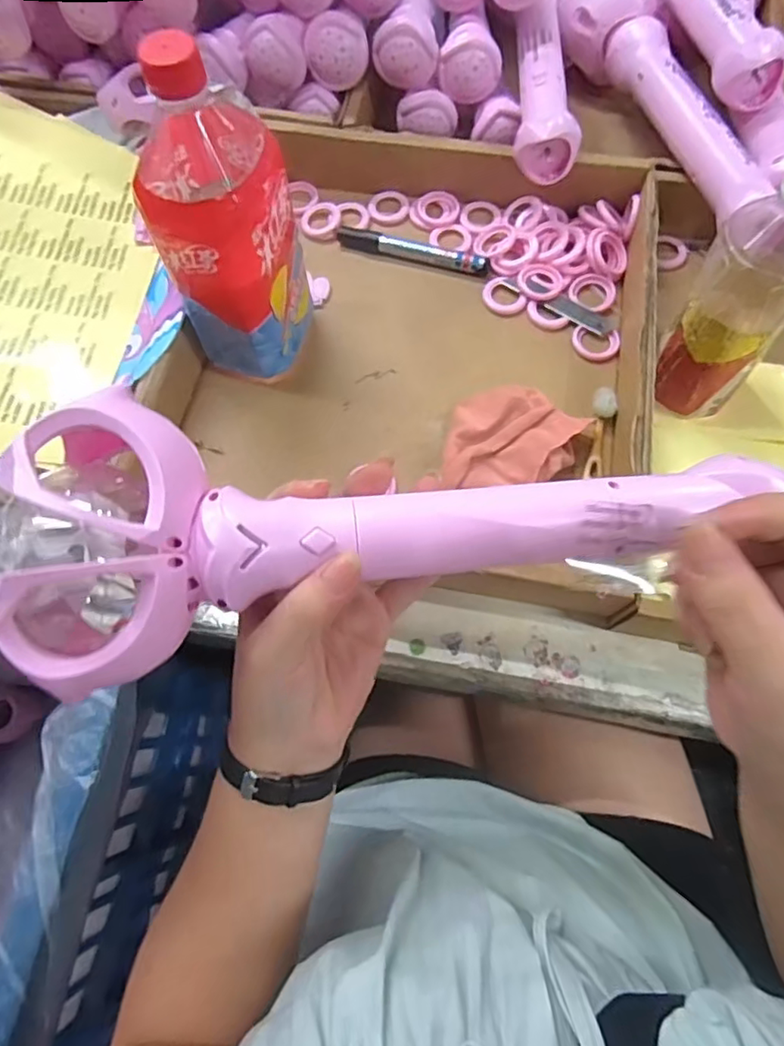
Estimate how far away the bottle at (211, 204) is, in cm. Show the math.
Edges: (178, 31), (249, 378)
Real span ~ 23.7 cm
Span in pixels = sqrt((249 - 178)**2 + (378 - 31)**2) = 354 px
Focal length ~ 600 px
Depth = focal length * real span / span in pixels = 600 * 23.7 / 354 = 40.2 cm
